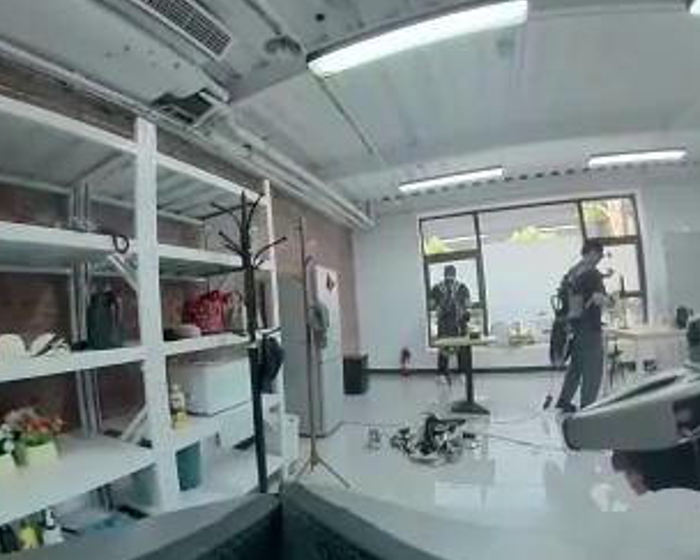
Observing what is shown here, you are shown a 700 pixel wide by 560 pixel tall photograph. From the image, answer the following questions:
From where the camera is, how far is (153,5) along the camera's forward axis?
4.078 ft

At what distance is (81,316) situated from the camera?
4.561 ft

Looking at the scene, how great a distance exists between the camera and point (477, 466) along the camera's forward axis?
86.45 inches

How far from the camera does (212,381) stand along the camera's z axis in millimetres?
1605

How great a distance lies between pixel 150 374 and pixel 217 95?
1.92 m

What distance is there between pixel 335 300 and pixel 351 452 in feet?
4.60

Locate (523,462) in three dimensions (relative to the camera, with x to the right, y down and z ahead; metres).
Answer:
(1.273, 1.230, 2.216)

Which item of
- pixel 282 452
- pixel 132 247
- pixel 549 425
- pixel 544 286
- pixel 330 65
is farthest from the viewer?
pixel 544 286

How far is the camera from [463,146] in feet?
12.20

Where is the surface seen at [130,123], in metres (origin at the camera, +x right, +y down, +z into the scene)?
(-1.369, -1.070, 1.899)

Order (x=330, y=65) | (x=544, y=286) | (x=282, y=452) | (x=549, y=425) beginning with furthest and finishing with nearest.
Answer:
1. (x=544, y=286)
2. (x=549, y=425)
3. (x=282, y=452)
4. (x=330, y=65)

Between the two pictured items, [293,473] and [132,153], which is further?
[293,473]

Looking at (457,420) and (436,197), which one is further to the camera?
(436,197)

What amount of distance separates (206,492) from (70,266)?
1375 mm

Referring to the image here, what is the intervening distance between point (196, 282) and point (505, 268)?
4.89m

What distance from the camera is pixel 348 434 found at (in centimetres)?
294.5

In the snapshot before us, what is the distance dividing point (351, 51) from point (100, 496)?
2.71 m

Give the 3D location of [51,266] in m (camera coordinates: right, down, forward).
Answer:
(-1.361, -0.102, 1.248)

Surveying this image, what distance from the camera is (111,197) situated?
1.66 meters

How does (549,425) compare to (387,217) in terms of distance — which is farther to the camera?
(387,217)

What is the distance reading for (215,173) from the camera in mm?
2726

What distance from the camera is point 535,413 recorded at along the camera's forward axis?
3257 millimetres

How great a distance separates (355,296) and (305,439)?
3.32 meters
